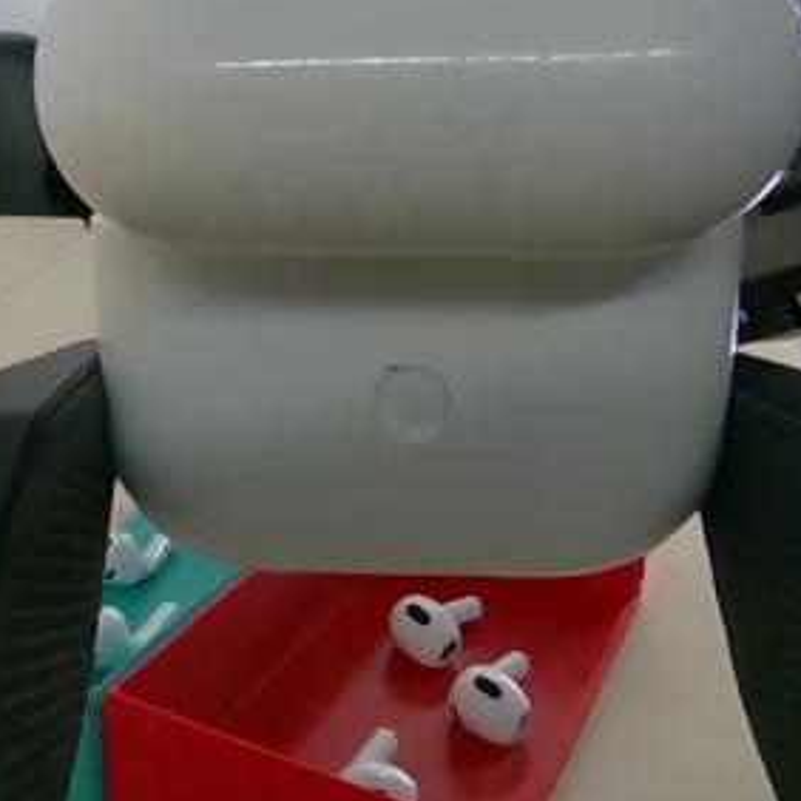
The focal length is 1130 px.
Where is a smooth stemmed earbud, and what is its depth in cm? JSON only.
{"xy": [427, 631], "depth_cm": 28.5}
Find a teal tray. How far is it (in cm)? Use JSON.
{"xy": [169, 583], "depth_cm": 30.4}
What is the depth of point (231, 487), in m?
0.088
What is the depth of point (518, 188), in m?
0.075
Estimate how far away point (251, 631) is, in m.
0.282
